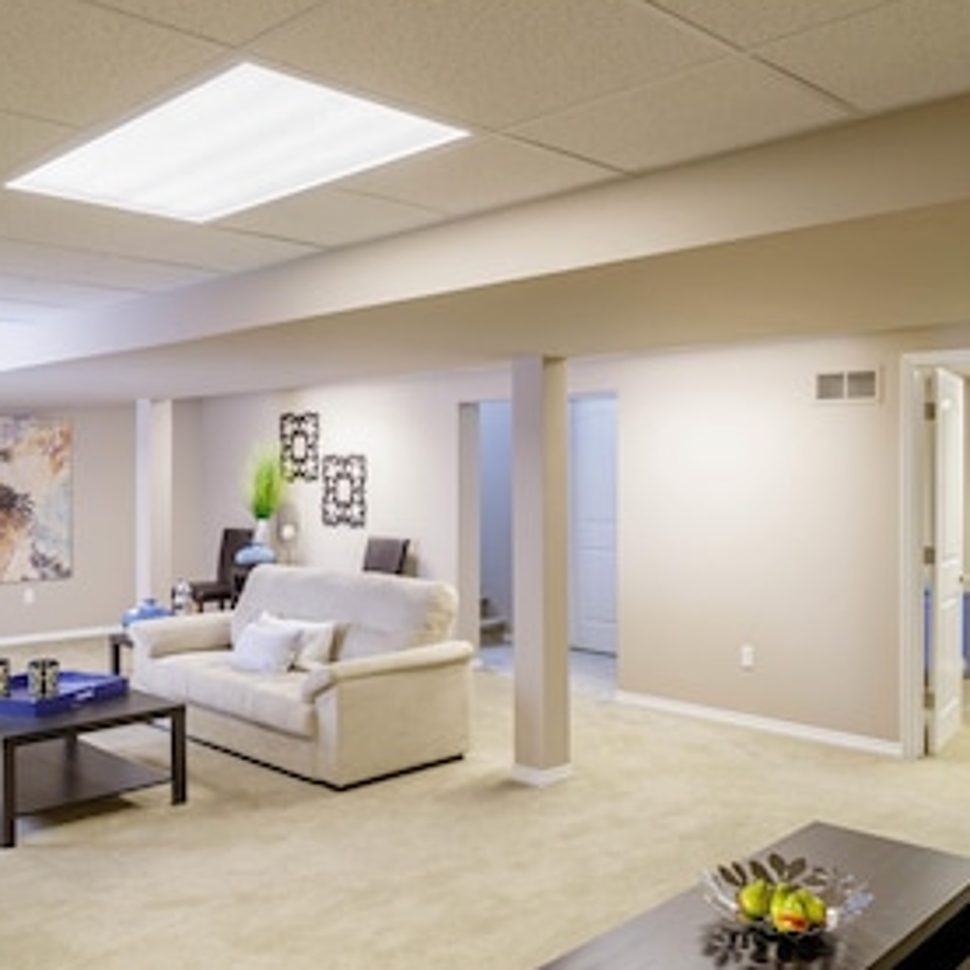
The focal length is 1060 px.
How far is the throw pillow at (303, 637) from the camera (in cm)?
565.2
